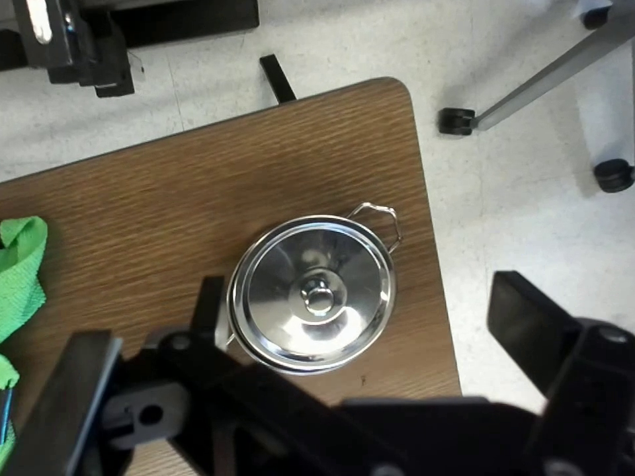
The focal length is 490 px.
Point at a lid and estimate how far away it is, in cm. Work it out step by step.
Position in the image: (284, 285)
Opposite edges: (241, 258), (383, 329)
Size in the image = √((383 − 241)² + (329 − 258)²) = 159 px
Real size ≈ 9.6 cm
Depth = focal length × real size ÷ size in the image = 490 × 9.6 ÷ 159 = 29.6 cm
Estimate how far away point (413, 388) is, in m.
0.351
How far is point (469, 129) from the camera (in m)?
0.921
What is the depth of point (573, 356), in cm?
10.6
